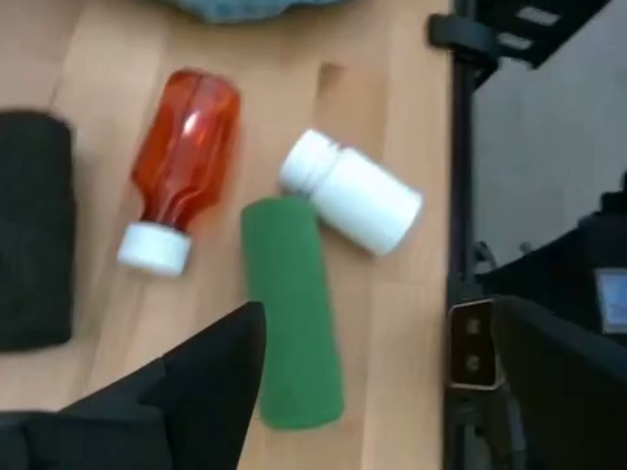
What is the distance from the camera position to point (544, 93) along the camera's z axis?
3.766 feet

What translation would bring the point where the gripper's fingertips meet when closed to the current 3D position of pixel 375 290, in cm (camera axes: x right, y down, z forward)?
(1.7, 0.9, 11.3)

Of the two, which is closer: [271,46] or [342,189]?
[342,189]

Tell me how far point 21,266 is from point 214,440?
128 mm

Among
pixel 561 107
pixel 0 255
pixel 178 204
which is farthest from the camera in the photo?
pixel 561 107

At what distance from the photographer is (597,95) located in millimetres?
1179

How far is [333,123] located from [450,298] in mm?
119

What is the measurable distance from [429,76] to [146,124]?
17.3 cm

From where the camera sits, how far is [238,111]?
0.218 m

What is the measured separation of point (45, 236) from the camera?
0.557ft

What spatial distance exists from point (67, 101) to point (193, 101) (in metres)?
0.073

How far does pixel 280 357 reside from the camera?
17.5 cm

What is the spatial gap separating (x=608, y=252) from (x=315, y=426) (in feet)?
0.764

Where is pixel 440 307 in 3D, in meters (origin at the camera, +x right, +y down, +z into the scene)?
(0.069, 0.039, 0.225)

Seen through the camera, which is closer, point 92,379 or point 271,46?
point 92,379

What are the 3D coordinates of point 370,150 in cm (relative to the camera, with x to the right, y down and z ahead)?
(3.3, -4.9, 24.5)

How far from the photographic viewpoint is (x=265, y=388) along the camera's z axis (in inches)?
6.91

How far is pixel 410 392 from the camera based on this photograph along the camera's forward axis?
20.9cm

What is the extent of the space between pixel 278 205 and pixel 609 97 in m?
1.385

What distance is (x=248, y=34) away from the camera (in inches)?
9.95

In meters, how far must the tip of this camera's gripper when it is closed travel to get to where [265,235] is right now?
0.092

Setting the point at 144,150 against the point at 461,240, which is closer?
the point at 144,150

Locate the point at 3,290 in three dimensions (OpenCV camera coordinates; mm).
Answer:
(-111, 20, 156)

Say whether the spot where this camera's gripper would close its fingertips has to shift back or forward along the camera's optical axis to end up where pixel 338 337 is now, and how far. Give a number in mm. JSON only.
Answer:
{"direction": "forward", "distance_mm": 102}

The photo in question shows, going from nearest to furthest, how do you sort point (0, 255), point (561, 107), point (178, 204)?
point (0, 255) < point (178, 204) < point (561, 107)

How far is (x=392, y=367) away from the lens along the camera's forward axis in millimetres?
211

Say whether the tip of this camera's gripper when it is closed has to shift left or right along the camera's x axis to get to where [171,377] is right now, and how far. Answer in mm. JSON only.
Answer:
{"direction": "left", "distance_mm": 38}
